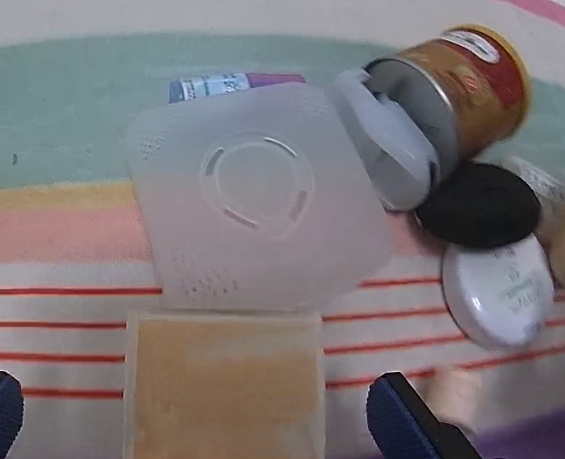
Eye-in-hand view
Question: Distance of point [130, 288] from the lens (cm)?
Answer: The depth is 14.9 cm.

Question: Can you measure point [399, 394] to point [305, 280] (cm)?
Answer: The distance is about 5.6 cm.

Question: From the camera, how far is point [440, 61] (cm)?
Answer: 15.3 cm, roughly.

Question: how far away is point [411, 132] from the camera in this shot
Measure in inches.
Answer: Roughly 6.2 in.

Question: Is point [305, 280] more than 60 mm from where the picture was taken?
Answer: yep

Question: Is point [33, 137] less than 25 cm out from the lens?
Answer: yep

